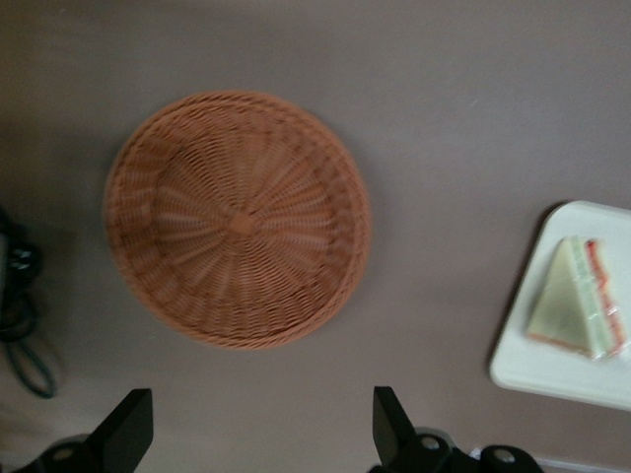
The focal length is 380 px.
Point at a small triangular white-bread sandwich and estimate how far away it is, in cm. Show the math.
Position in the image: (575, 315)
Edges: (571, 349), (602, 258)
Apparent size = √((602 − 571)² + (349 − 258)²) = 96 px
True size ≈ 12.3 cm
Distance from the camera = focal length × true size ÷ apparent size = 380 × 12.3 ÷ 96 = 48.7 cm
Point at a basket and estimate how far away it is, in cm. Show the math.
Position in the image: (238, 212)
Edges: (105, 219), (370, 219)
Apparent size = 370 − 105 = 265 px
True size ≈ 28.9 cm
Distance from the camera = focal length × true size ÷ apparent size = 380 × 28.9 ÷ 265 = 41.4 cm
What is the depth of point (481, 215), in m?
0.472
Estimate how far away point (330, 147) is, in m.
0.392
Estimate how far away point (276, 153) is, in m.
0.435
